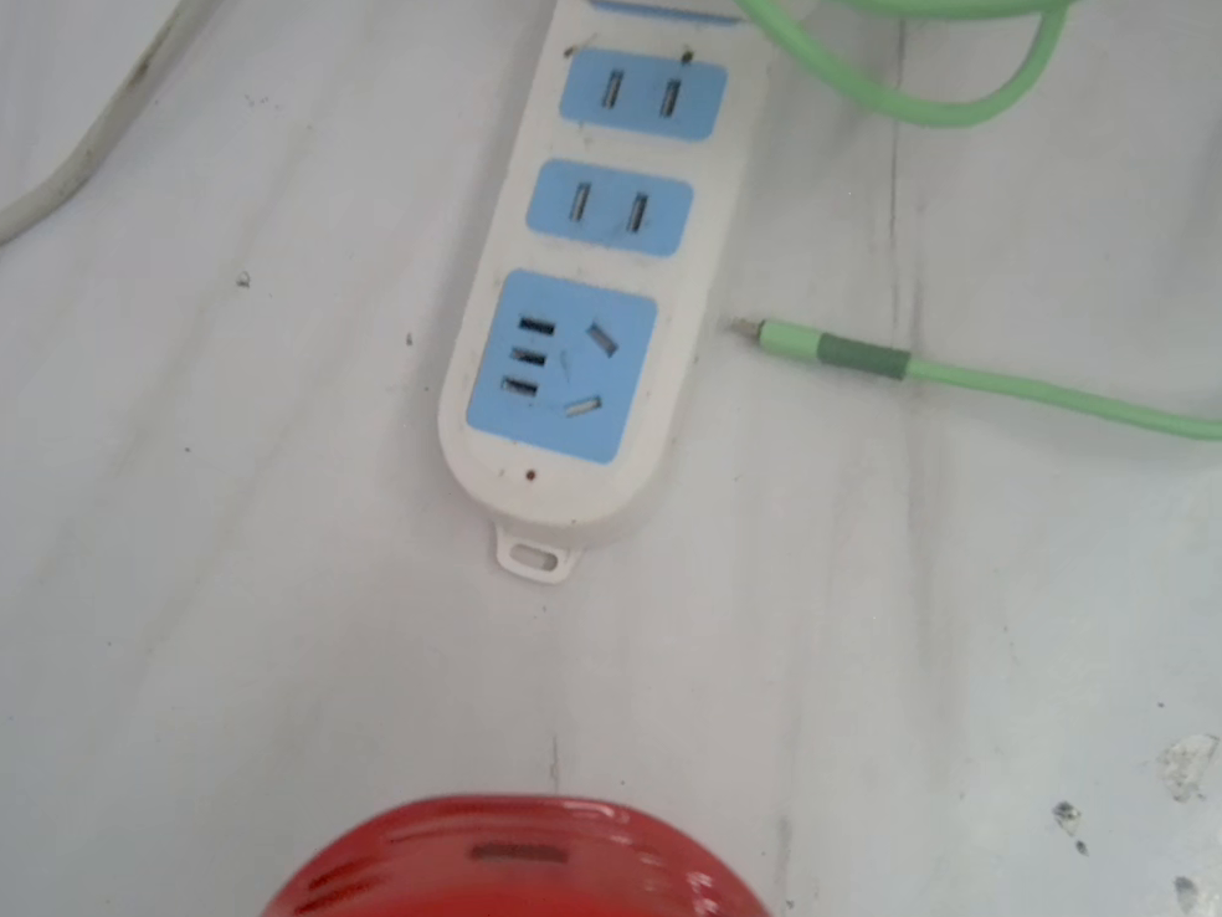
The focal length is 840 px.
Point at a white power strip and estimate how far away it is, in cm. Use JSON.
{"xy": [578, 266], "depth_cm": 17.4}
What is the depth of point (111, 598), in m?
0.226
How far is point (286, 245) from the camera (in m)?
0.225
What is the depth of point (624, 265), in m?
0.172
